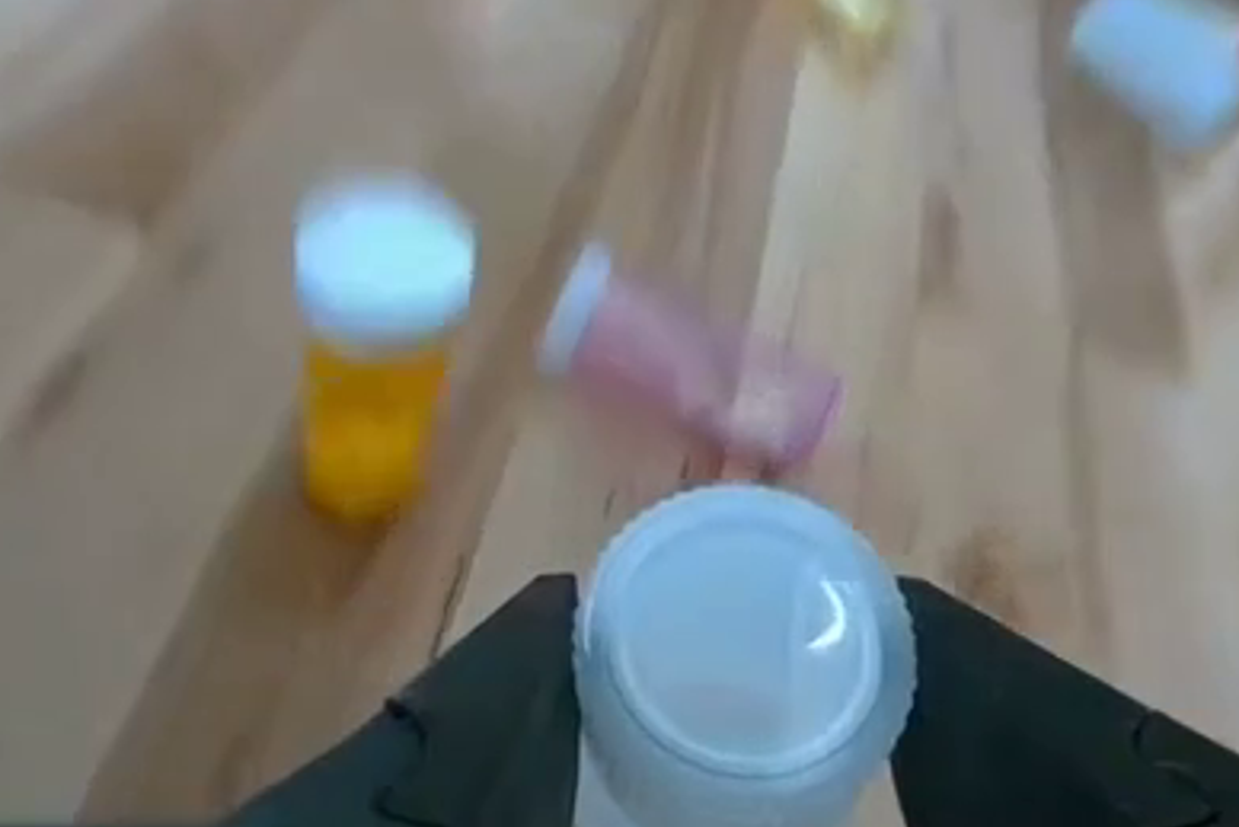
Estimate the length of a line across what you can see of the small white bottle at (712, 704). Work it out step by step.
True span ~ 2.9 cm
Edges: (582, 704), (911, 704)
Apparent span = 911 - 582 = 329 px
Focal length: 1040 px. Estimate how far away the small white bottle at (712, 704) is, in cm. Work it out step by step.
Depth = focal length * true span / apparent span = 1040 * 2.9 / 329 = 9.2 cm
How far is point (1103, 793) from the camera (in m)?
0.063
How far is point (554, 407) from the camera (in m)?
0.226
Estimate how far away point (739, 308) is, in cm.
25.9
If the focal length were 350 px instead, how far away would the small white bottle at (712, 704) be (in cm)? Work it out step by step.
Depth = focal length * true span / apparent span = 350 * 2.9 / 329 = 3.1 cm
